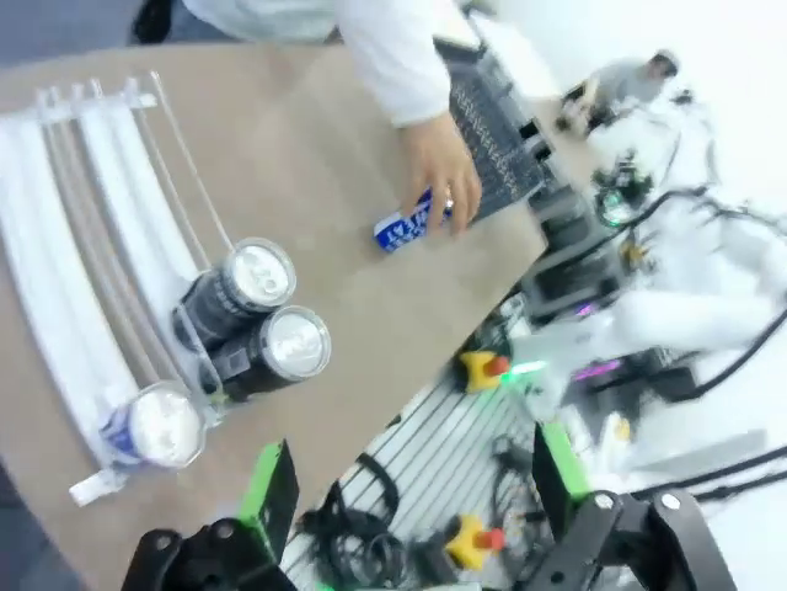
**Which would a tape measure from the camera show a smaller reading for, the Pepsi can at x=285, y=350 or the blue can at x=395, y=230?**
The Pepsi can

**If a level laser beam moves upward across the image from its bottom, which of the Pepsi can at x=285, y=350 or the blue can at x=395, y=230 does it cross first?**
The Pepsi can

